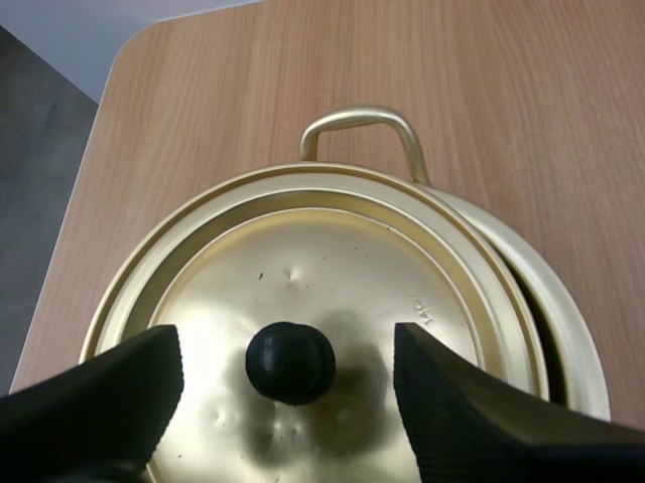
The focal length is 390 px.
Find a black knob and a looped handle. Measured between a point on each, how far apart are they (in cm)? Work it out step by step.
Black knob: at (289, 356), depth ≈ 10.9 cm
Looped handle: at (357, 116), depth ≈ 16.7 cm
Difference in the image plane ≈ 8.8 cm
Depth difference = 16.7 - 10.9 = 5.8 cm
Straight-line distance = sqrt(difference in the image plane^2 + depth difference^2) = sqrt(8.8^2 + 5.8^2) = 10.5 cm
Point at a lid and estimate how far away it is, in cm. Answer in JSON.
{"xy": [341, 251], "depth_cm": 15.1}
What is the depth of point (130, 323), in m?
0.144
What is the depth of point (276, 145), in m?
0.282
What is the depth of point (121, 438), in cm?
8.4
